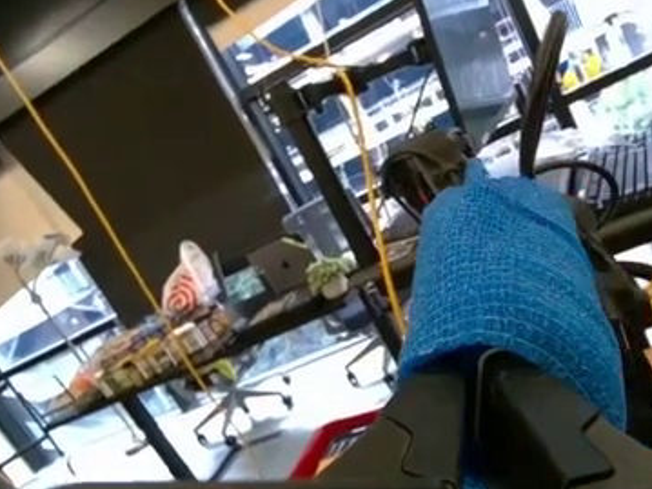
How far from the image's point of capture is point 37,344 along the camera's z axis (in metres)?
4.271

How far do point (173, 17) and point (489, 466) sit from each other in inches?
147.71

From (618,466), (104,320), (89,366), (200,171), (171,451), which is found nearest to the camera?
(618,466)

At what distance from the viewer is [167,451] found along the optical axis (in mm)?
3281

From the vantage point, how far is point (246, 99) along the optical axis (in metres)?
3.552

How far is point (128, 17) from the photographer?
139.60 inches

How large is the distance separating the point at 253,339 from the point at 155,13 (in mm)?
2125

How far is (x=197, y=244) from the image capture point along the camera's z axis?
377.5 cm

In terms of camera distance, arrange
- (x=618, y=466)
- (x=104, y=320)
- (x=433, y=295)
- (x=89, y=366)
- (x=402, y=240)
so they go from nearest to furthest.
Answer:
(x=618, y=466)
(x=433, y=295)
(x=402, y=240)
(x=89, y=366)
(x=104, y=320)

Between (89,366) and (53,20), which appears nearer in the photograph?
(89,366)

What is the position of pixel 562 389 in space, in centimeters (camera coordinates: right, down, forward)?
(3.4, 2.1, 7.9)

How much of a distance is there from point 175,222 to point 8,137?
116.1 centimetres

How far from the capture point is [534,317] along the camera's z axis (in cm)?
9.7

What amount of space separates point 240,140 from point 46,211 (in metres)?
1.400

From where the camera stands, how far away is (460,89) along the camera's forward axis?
1007 mm

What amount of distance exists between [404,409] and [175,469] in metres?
3.556

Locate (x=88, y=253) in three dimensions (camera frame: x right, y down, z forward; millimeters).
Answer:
(-1514, 67, 4028)

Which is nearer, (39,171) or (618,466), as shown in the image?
(618,466)

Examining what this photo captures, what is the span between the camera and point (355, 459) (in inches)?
2.53

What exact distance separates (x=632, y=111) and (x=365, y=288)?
2.607 m

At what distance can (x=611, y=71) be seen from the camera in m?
3.091

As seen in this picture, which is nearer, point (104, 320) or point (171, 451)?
point (171, 451)

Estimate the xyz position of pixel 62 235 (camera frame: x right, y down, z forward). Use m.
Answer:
(-1.662, -0.050, 4.016)
